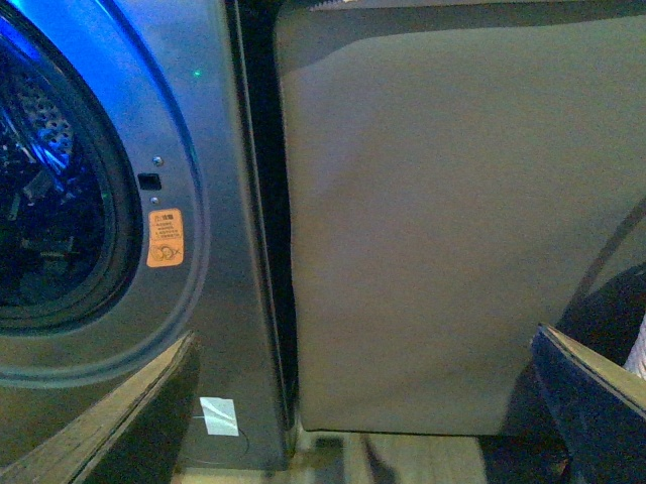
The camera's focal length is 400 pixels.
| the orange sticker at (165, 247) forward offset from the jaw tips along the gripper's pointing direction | 231 mm. |
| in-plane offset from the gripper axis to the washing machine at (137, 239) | Left 177 mm, then down 107 mm. |
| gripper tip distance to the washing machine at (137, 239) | 318 mm. |
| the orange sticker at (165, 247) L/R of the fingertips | Left. |
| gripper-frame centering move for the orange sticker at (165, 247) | Left 149 mm, then down 109 mm. |
